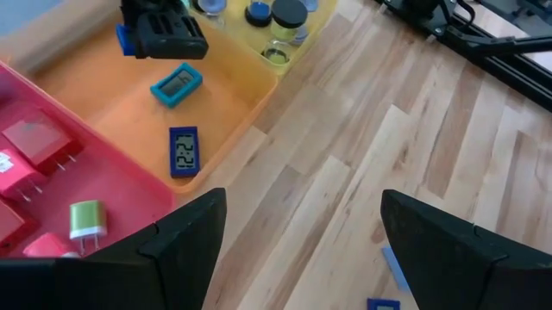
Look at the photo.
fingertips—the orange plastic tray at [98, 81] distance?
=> 37.2 cm.
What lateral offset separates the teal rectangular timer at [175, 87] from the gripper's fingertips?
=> 14.7 cm left.
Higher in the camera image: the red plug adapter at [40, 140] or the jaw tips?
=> The red plug adapter at [40, 140].
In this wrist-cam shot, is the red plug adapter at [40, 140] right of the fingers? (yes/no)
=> No.
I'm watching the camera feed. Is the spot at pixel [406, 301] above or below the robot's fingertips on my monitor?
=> Below.
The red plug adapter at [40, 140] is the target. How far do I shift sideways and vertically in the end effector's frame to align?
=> 26.4 cm left and 2.9 cm down.
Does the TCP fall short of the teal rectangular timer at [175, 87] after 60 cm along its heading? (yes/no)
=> No.
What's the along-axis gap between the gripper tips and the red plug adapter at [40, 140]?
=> 18.7 cm.
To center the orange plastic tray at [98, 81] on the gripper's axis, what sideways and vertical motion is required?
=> 24.6 cm left and 2.6 cm up.
